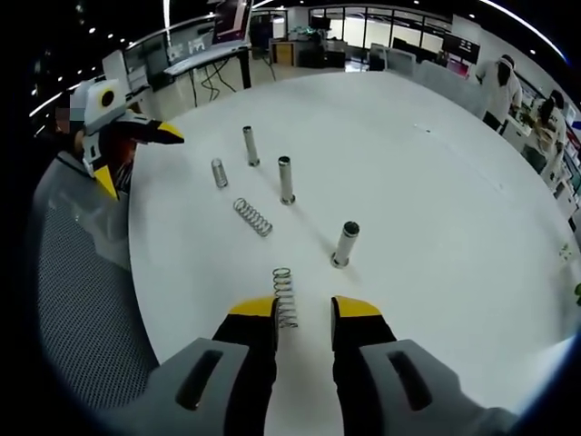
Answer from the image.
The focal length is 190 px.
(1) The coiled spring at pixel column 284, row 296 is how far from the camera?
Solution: The camera is 15.4 centimeters from the coiled spring at pixel column 284, row 296.
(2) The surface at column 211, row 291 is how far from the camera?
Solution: The camera is 15.6 centimeters from the surface at column 211, row 291.
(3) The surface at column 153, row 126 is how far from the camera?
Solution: The camera is 19.6 centimeters from the surface at column 153, row 126.
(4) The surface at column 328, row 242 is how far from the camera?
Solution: The camera is 18.5 centimeters from the surface at column 328, row 242.
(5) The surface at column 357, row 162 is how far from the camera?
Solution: The camera is 26.2 centimeters from the surface at column 357, row 162.
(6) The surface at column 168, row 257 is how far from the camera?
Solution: The camera is 17.6 centimeters from the surface at column 168, row 257.
